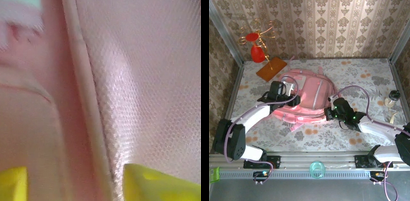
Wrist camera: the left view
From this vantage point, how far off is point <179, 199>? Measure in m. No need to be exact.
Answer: About 0.08 m
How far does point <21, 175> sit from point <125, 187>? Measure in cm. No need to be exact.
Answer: About 4 cm
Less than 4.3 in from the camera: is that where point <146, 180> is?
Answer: Yes
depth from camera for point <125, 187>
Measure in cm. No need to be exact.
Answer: About 9 cm
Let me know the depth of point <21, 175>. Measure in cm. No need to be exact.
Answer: About 8 cm
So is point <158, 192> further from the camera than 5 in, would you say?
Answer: No
